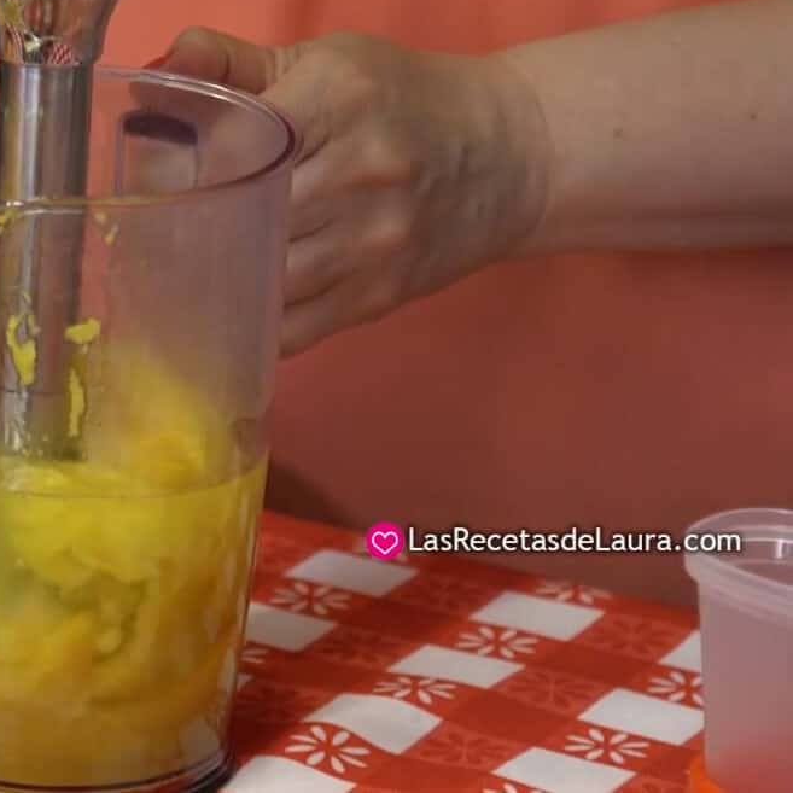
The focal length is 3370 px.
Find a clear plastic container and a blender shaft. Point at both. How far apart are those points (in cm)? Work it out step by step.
Clear plastic container: pixel (140, 396), depth ≈ 81.4 cm
Blender shaft: pixel (38, 256), depth ≈ 79.7 cm
Difference in the image plane ≈ 4.1 cm
Depth difference = 81.4 - 79.7 = 1.7 cm
Straight-line distance = √(difference in the image plane² + depth difference²) = √(4.1² + 1.7²) = 4.4 cm
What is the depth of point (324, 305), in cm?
96.4
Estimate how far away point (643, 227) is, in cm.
103.7
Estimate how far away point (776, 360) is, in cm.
110.0
